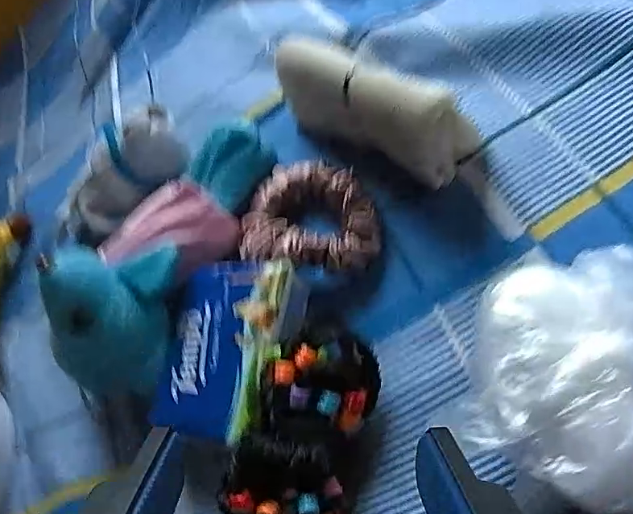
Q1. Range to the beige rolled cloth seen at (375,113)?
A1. approx. 7.2 inches

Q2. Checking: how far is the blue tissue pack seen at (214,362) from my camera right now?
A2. approx. 7.1 inches

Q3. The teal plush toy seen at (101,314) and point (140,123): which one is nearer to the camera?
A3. the teal plush toy seen at (101,314)

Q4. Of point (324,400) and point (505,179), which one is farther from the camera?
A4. point (505,179)

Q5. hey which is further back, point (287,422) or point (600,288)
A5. point (287,422)

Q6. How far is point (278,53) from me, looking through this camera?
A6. approx. 8.9 inches

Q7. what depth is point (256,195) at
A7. approx. 9.2 inches

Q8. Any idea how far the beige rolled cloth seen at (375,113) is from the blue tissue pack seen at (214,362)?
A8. approx. 4.4 inches

